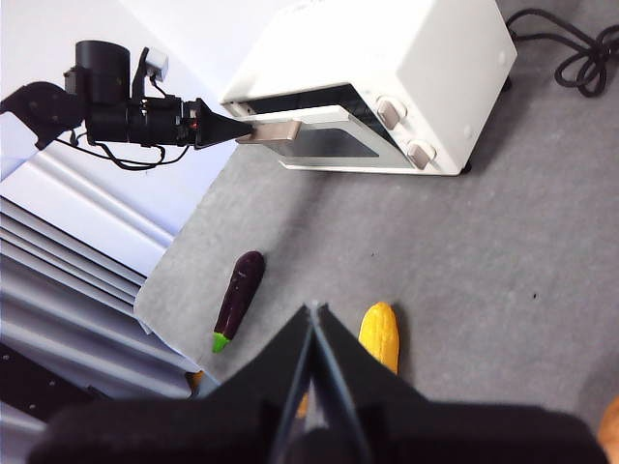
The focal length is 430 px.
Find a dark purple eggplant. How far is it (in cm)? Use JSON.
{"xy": [239, 289], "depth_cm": 67.7}
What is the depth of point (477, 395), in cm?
42.2
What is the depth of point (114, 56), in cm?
51.0
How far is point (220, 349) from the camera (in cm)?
67.1
